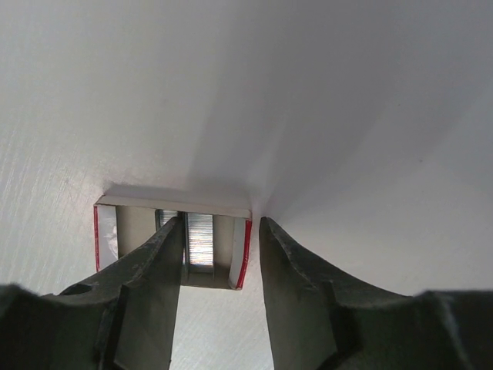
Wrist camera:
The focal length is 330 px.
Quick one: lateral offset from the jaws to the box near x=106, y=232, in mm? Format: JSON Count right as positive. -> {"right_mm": -51}
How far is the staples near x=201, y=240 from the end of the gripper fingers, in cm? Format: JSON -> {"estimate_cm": 1.2}
